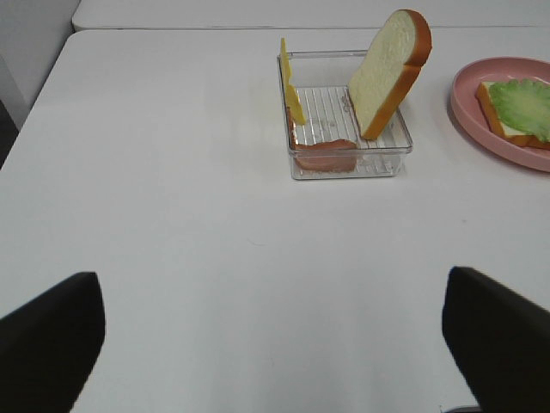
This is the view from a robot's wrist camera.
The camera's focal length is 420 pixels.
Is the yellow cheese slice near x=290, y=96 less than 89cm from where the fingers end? yep
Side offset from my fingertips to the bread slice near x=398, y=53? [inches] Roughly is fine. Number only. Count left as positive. -6
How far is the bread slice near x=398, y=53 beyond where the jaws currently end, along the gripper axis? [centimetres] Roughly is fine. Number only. 38
